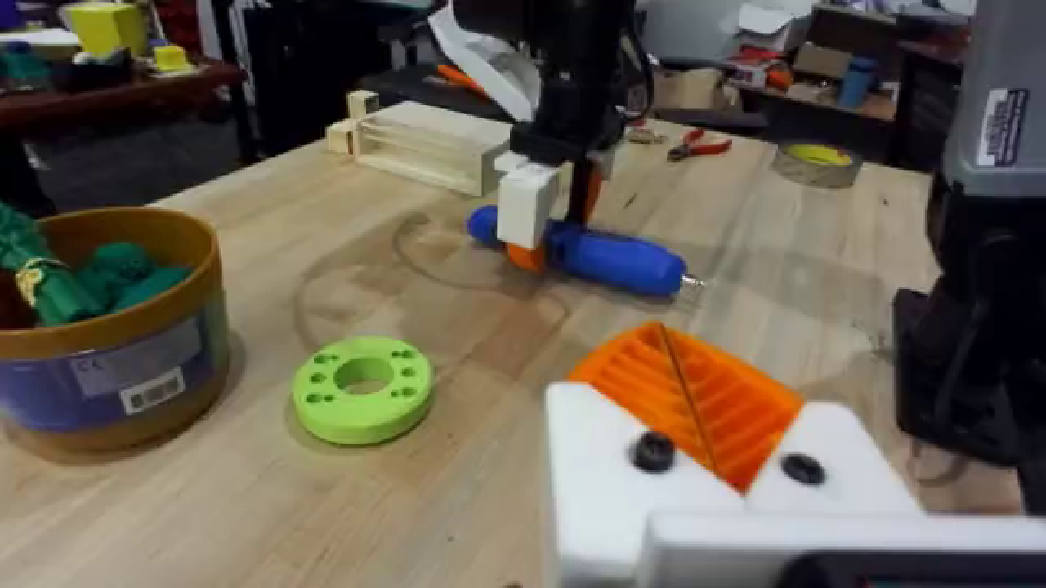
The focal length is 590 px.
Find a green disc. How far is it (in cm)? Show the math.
Position in the image: (357, 410)
Opposite edges: (293, 396), (429, 386)
Size in the image = √((429 − 293)² + (396 − 386)²) = 136 px
Physical size ≈ 8.4 cm
Depth = focal length × physical size / size in the image = 590 × 8.4 / 136 = 36.4 cm
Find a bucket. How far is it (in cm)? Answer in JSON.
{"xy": [115, 376], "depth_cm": 31.1}
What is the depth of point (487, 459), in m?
0.360
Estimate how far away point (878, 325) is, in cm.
51.0
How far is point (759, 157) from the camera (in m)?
0.844
